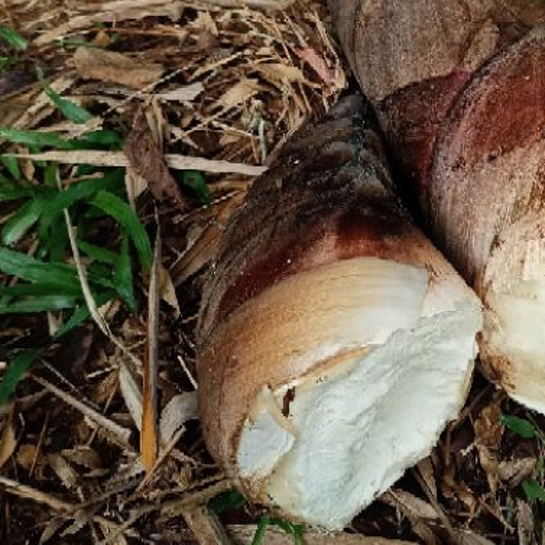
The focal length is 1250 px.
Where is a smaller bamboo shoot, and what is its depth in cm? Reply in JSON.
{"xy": [331, 330], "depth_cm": 56.8}
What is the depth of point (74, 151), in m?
0.824
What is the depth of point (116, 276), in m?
0.747
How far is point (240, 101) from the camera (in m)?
0.866
